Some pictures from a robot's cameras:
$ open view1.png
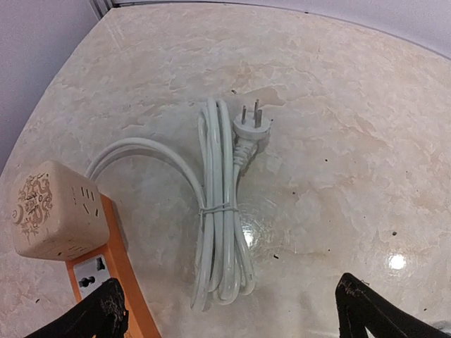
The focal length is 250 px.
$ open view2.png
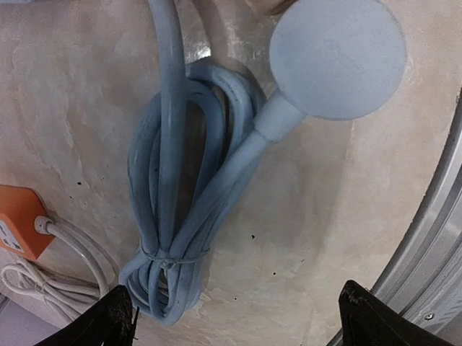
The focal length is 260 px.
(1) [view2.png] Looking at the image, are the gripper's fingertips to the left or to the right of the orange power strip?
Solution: right
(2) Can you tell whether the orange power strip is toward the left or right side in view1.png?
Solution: left
